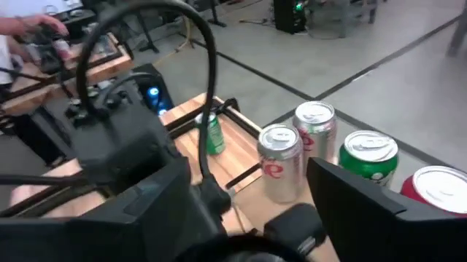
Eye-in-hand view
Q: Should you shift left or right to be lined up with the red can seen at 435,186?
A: right
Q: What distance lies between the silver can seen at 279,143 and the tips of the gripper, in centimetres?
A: around 21.4 cm
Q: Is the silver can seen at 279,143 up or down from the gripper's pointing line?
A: down
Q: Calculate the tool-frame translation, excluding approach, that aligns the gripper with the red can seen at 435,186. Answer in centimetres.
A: 18.6 cm to the right, then 7.7 cm down
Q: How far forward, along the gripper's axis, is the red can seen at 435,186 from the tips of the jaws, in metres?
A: around 0.098 m
